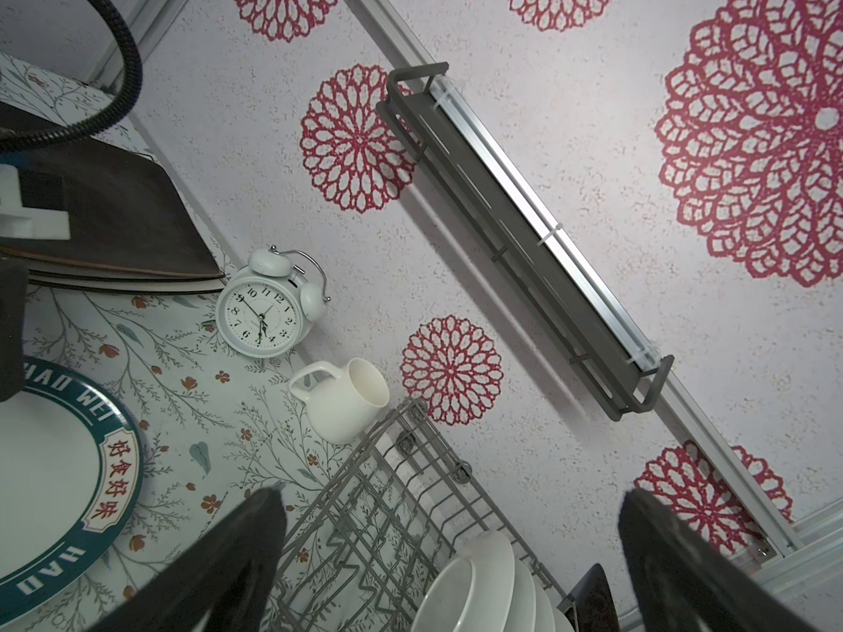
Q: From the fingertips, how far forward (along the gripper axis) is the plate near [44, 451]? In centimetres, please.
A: 12.8 cm forward.
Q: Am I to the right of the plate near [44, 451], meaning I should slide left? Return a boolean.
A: true
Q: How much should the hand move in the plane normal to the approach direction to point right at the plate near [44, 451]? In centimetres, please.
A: 30.8 cm left; 11.9 cm down.
